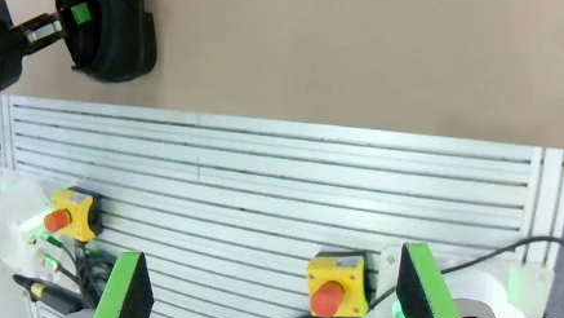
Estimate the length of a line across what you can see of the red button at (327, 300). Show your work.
Actual span: about 4.8 cm
Edges: (314, 314), (341, 287)
Apparent span = sqrt((341 - 314)^2 + (314 - 287)^2) = 38 px
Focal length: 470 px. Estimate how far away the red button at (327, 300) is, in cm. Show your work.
Distance = focal length * actual span / apparent span = 470 * 4.8 / 38 = 59.4 cm
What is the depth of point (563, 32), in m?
0.363
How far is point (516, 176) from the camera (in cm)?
52.6
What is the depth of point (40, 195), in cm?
84.6
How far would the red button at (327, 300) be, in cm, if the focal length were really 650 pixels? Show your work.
Distance = focal length * actual span / apparent span = 650 * 4.8 / 38 = 82.1 cm
